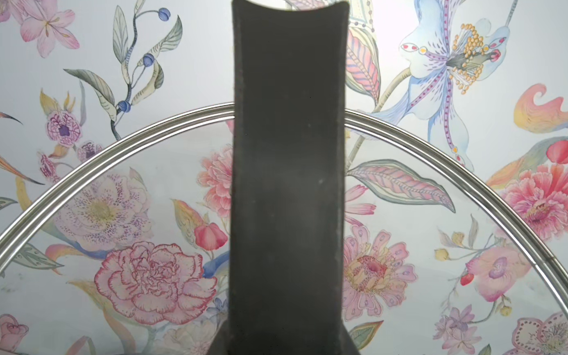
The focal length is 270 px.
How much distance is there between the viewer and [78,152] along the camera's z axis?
32.5 centimetres

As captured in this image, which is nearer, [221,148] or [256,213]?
[256,213]

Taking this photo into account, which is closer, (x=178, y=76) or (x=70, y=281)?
(x=178, y=76)

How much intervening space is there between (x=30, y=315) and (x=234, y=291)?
478 mm

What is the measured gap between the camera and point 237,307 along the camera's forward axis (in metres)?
0.076

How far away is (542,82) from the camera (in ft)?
1.102

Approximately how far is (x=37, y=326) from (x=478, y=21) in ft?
2.217

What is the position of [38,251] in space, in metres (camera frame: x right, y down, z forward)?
(-0.319, 0.090, 0.357)

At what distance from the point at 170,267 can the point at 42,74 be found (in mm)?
256

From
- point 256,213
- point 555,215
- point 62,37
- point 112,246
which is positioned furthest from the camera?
point 555,215

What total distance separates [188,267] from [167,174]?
0.417 ft

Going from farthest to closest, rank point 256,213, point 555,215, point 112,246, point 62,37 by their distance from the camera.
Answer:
point 555,215 → point 112,246 → point 62,37 → point 256,213

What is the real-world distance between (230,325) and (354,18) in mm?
319

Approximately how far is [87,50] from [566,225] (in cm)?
64.9

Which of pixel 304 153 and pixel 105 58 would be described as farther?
pixel 105 58

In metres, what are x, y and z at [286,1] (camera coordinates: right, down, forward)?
(0.003, -0.175, 0.295)

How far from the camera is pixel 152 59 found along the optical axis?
301 millimetres

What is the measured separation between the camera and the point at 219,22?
29.6cm

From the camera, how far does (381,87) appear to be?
1.076 feet

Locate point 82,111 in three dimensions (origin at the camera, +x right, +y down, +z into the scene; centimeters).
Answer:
(-22.7, -7.0, 31.2)

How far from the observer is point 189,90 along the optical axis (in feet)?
1.029

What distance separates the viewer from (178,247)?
371 mm

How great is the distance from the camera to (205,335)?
0.413m
